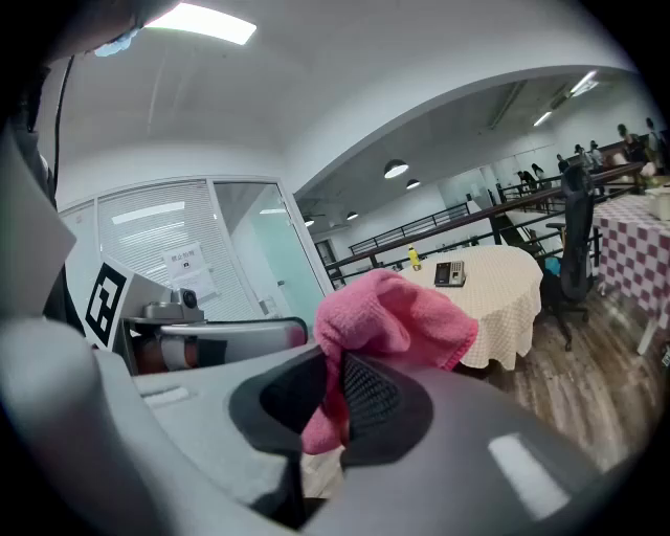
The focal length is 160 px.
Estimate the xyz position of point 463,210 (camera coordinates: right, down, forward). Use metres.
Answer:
(5.083, -2.309, 5.084)

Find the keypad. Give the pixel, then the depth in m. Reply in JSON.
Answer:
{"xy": [450, 273], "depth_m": 0.731}

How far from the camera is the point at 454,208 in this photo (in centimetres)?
516.5

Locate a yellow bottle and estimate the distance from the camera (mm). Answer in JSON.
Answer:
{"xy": [415, 257], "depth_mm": 1165}

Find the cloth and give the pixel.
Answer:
(394,320)

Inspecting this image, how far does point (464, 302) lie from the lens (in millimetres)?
566

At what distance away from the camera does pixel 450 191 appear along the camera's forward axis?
5.09m

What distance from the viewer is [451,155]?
411.0cm

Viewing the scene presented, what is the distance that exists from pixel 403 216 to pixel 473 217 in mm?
5672

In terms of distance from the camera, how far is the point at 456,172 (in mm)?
4414

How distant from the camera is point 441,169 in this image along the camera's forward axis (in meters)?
4.60

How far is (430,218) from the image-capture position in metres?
5.72

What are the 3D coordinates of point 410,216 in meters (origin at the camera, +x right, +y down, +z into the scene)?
(3.158, -2.208, 6.078)

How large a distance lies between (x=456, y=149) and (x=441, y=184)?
4.962 ft

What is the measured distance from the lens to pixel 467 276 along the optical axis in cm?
70.3
